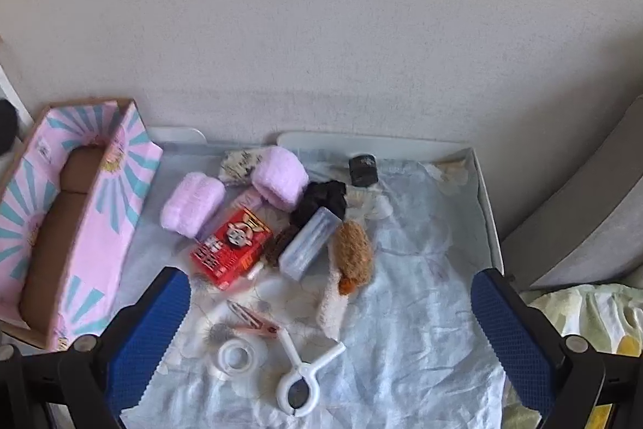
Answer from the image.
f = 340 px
Estimate, in the real 3D scene, the distance from the pale blue floral cloth at 400,355 to the red box at 232,248.
[a] 7.8 in [b] 5.0 in
a
Roughly how far is the white clip at 303,377 from the brown plush toy at 352,255 in the actual scene?
[a] 9.8 in [b] 4.9 in [c] 1.2 in [d] 2.4 in
b
Farther one, the black scrunchie or the pink hair clip at 256,325?
[a] the black scrunchie [b] the pink hair clip
a
Not the length, the width: how wide is the red box?
[a] 4.0 in [b] 1.1 in [c] 2.1 in
c
